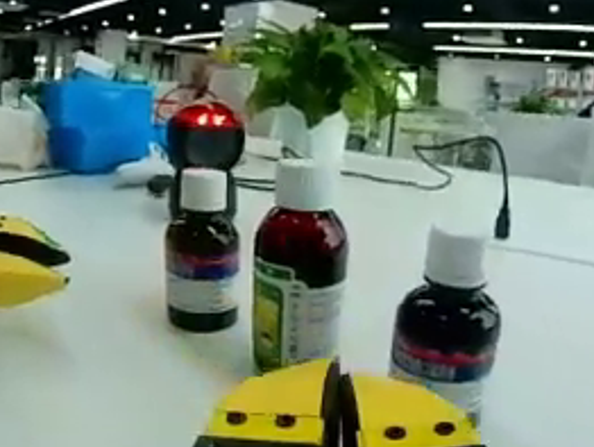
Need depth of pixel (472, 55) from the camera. I'd say 4.731 m.
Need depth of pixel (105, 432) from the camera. I'd say 0.197 m.
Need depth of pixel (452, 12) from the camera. I'd say 4.714 m.
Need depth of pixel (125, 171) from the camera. I'd say 0.674 m.
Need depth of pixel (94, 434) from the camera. I'd say 0.193 m.
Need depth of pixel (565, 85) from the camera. I'd say 4.411 m.
